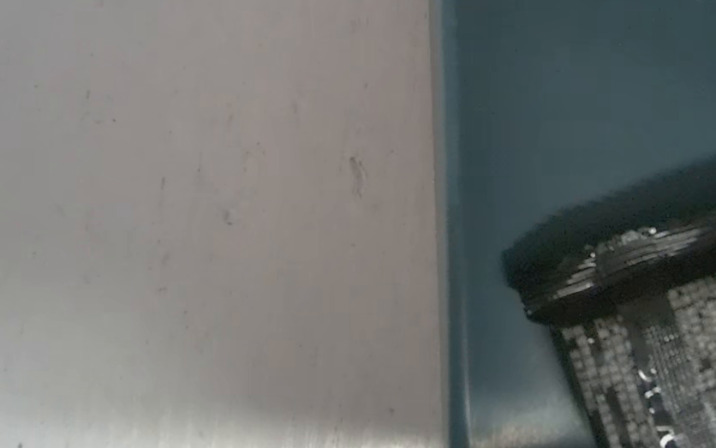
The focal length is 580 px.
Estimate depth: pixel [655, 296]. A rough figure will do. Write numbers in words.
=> twelve centimetres
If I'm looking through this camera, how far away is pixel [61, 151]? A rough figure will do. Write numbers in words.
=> thirteen centimetres
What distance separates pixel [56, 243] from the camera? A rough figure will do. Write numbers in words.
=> thirteen centimetres
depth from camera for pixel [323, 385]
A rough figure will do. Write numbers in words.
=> fourteen centimetres
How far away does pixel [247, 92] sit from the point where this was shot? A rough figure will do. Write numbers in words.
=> thirteen centimetres
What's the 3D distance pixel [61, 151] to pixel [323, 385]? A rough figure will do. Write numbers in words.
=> eight centimetres
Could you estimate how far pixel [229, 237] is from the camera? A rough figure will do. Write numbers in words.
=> thirteen centimetres
